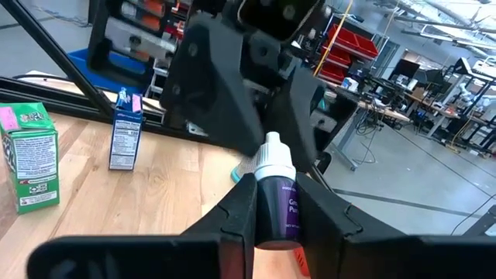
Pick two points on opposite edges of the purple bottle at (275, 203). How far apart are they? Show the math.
Physical size ≈ 5.1 cm
Edges: (272, 132), (278, 249)
Size in the image = √((278 − 272)² + (249 − 132)²) = 117 px
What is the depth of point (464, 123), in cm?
512.3
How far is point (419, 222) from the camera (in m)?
2.44
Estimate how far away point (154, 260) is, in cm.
3.6
